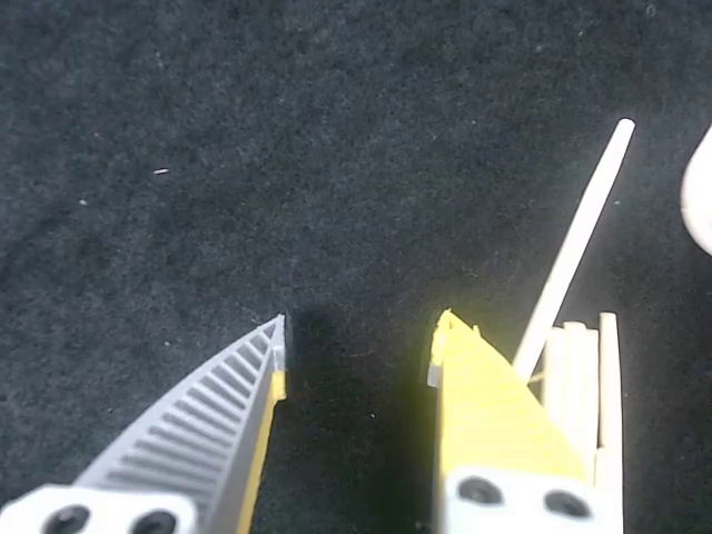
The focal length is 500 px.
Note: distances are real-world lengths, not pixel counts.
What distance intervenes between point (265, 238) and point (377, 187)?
3.2 cm

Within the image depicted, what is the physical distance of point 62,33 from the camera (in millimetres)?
124

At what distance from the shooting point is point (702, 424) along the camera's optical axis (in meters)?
0.147

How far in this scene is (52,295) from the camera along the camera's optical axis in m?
0.127

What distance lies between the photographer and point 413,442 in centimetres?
13.8

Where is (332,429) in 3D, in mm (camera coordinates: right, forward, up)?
(-3, 136, -45)

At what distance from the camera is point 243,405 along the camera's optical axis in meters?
0.090

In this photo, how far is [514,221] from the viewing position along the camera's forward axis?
5.43 inches

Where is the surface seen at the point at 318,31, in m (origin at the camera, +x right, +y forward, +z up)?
(-0.006, 0.130, 0.058)

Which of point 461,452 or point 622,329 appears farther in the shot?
point 622,329

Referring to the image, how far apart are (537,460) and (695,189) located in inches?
4.04

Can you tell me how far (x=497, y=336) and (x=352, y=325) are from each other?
4.0 cm

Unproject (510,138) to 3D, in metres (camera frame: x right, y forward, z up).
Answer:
(0.045, 0.136, 0.033)

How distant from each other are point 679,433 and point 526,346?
0.056 meters

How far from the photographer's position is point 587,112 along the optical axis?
0.453 ft

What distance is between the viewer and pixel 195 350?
0.430 feet

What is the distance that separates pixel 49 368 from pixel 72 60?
77 mm

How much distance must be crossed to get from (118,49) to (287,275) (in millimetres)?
70

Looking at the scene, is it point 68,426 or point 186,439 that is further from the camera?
point 68,426

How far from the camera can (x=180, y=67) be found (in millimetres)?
127
